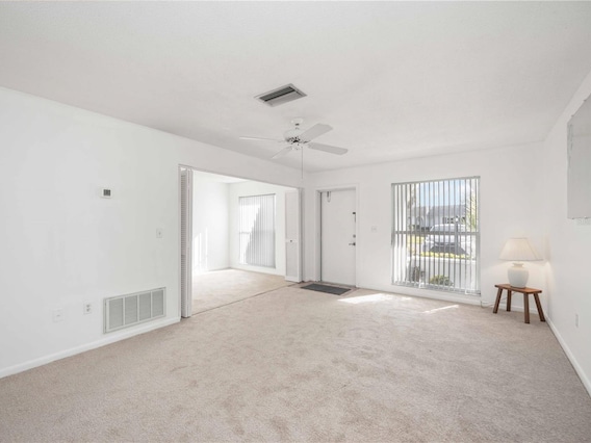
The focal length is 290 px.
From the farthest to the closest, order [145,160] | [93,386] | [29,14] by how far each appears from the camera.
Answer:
1. [145,160]
2. [93,386]
3. [29,14]

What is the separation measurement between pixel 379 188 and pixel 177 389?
458 cm

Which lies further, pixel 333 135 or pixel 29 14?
pixel 333 135

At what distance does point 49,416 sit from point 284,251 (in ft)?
18.0

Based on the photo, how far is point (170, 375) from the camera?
242cm

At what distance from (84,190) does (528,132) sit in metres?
5.19

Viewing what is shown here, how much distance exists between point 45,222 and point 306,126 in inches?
109

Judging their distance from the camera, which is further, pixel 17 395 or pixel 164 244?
pixel 164 244

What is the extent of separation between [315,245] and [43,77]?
16.7 feet

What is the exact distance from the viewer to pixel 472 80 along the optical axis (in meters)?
2.41

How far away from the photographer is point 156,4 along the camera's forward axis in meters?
1.50

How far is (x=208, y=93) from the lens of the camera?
254 centimetres

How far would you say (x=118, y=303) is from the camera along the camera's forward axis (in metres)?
3.14

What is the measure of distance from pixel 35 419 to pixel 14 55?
8.08ft

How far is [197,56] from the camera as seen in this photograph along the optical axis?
6.49 feet

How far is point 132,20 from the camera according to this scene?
1.61m

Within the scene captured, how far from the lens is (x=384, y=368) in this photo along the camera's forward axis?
8.59 feet

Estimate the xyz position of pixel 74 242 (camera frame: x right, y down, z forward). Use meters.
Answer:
(-2.18, 0.21, 2.77)

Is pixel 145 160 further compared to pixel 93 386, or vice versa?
pixel 145 160

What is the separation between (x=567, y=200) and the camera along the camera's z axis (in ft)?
9.52

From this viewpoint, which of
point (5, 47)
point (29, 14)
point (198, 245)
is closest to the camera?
point (29, 14)

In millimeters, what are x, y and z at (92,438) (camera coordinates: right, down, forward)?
(-1223, 1302, 1693)

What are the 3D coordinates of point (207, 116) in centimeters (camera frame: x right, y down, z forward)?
(-95, -112, 310)
